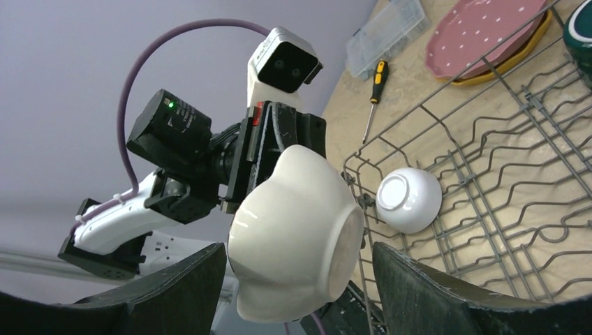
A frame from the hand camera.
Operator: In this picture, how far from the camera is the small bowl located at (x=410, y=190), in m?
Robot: 0.464 m
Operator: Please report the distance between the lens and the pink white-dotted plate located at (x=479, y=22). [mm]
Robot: 506 mm
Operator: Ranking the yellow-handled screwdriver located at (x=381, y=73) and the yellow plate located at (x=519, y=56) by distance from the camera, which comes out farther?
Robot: The yellow-handled screwdriver
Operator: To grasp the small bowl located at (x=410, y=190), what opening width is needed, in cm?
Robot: 9.9 cm
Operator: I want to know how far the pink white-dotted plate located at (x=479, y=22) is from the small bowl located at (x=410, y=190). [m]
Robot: 0.314 m
